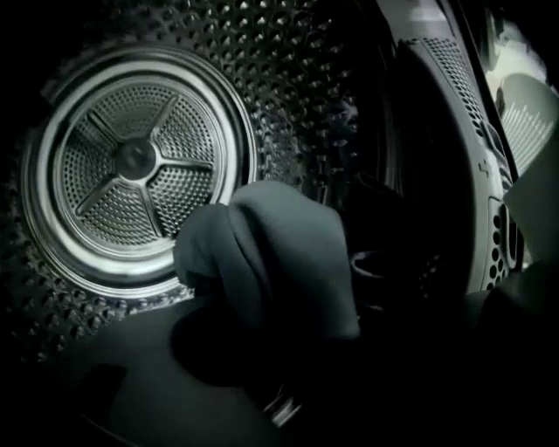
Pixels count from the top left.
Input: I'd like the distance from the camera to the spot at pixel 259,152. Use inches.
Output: 13.2 inches
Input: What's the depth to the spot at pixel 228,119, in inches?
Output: 10.7 inches
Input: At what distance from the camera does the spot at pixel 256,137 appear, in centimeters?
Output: 31.8 centimeters
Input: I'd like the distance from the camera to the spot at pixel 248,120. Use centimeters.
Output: 29.5 centimeters
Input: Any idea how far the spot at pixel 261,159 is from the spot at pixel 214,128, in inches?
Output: 5.8 inches
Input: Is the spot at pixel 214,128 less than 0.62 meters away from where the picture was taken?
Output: Yes
